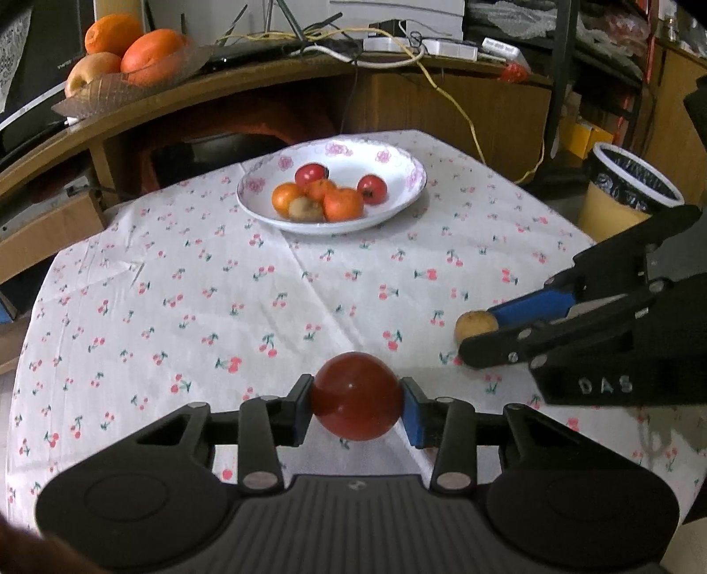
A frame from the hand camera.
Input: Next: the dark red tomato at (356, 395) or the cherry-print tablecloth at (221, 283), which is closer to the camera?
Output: dark red tomato
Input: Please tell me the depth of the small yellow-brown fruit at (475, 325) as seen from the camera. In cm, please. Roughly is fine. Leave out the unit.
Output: 17
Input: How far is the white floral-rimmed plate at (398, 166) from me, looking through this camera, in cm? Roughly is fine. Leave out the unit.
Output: 33
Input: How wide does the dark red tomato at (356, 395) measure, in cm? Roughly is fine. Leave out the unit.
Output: 4
